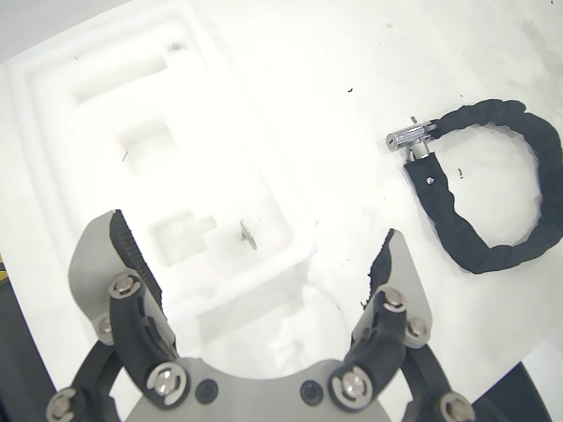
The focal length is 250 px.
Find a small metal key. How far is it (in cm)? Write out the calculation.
Location: (246, 234)
Edges: (240, 225), (254, 249)
Apparent span = √((254 − 240)² + (249 − 225)²) = 28 px
Real span ≈ 2.5 cm
Depth = focal length × real span / apparent span = 250 × 2.5 / 28 = 22.3 cm
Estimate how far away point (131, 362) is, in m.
0.067
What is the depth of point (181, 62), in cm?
24.6
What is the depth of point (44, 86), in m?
0.234
